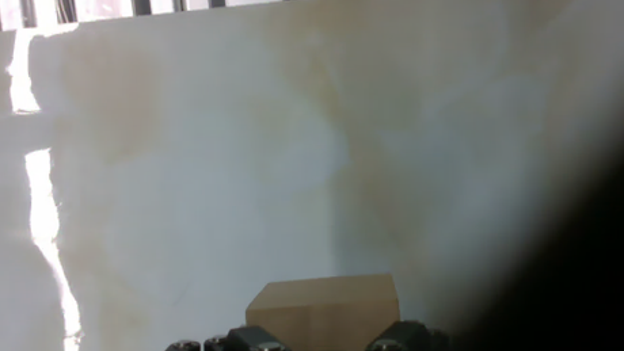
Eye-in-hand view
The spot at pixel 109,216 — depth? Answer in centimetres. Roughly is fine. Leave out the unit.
35
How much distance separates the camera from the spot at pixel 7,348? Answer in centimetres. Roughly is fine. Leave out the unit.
36
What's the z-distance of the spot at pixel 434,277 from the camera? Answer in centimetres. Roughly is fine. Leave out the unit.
35
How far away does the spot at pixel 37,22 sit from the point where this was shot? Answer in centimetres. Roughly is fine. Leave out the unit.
33
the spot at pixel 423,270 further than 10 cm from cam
Yes.
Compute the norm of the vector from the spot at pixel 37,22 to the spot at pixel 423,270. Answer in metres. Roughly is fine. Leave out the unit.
0.25
